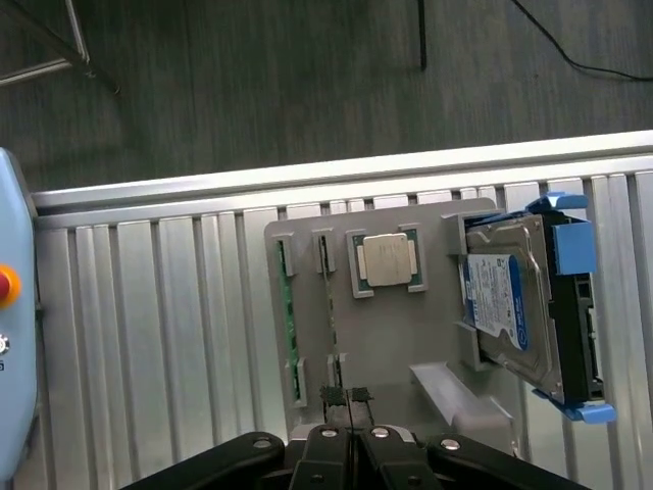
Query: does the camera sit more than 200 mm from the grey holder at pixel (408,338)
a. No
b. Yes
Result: b. Yes
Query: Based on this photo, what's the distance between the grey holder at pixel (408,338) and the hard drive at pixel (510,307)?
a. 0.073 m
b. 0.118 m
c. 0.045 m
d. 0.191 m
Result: b. 0.118 m
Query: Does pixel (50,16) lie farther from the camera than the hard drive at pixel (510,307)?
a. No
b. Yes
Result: b. Yes
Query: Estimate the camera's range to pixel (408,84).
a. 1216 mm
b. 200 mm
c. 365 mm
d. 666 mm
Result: a. 1216 mm
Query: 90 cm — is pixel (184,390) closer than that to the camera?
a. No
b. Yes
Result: b. Yes
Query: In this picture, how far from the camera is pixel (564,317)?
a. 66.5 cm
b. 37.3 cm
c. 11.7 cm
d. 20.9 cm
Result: d. 20.9 cm
